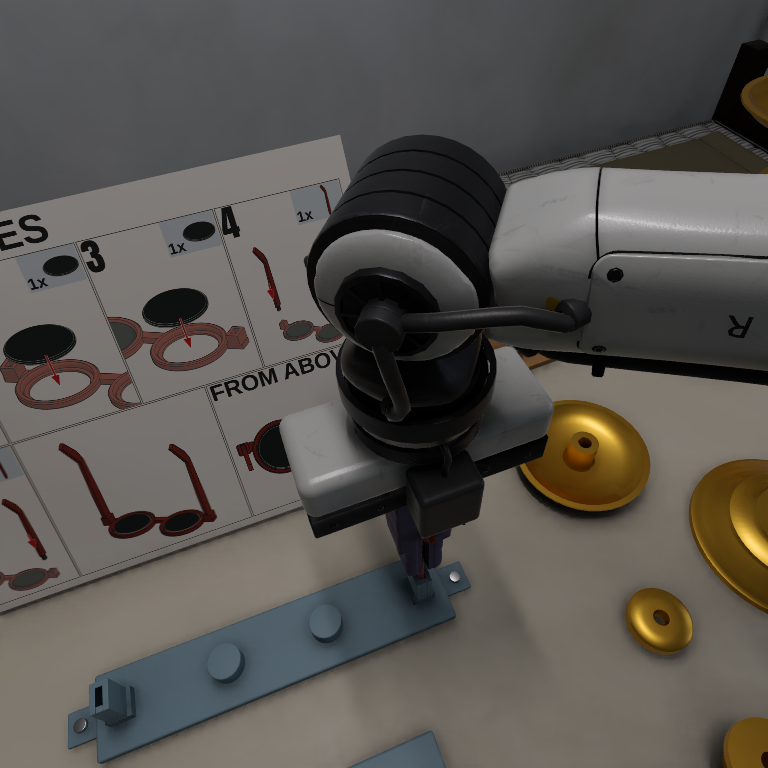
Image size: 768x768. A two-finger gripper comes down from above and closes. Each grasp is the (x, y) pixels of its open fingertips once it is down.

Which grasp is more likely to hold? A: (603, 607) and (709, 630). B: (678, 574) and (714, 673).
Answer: A

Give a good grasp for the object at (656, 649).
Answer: [[620, 586], [694, 661]]

